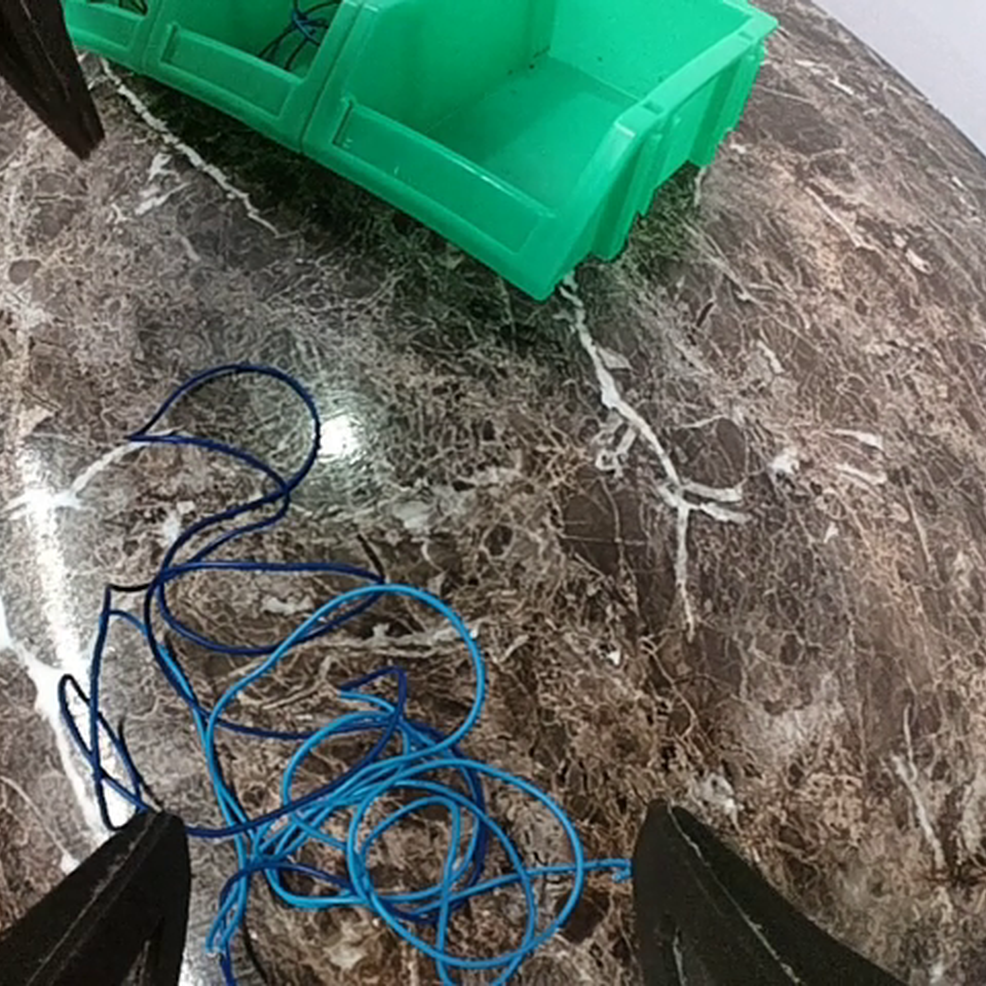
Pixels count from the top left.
Looking at this frame, how far are the fingertips from the three-compartment green bin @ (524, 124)? (in cm) Tell me briefly.
Answer:
approx 31.3cm
